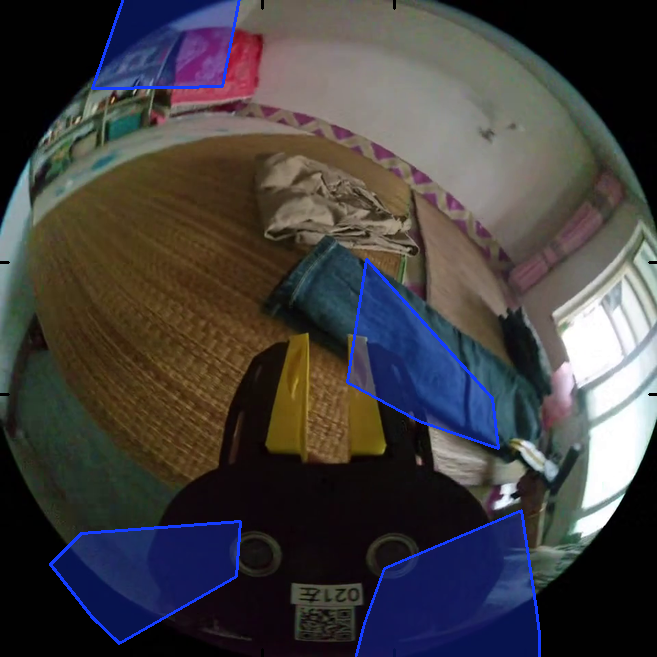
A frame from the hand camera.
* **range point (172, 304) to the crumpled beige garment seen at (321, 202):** 32.4 centimetres.
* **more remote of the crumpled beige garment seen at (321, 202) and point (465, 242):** Point (465, 242).
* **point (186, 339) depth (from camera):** 19.2 centimetres.
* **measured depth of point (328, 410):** 23.5 centimetres.
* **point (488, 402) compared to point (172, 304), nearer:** Point (172, 304).
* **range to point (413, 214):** 96.3 centimetres.
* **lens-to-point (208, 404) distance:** 17.5 centimetres.
